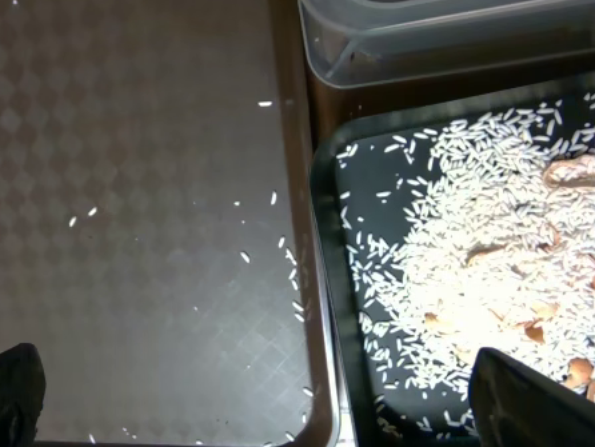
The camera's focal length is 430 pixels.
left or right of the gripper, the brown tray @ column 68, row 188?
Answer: left
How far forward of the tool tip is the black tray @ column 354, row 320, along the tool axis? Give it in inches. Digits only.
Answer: 4.5
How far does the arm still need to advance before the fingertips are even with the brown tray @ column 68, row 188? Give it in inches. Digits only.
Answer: 6.3
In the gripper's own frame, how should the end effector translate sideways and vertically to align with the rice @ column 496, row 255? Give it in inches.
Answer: 4.6 right, 1.0 down
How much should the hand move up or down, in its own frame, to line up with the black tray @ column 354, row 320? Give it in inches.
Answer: 2.7 down
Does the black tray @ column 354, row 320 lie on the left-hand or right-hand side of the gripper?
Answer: right
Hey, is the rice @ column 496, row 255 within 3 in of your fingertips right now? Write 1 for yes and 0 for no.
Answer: 0
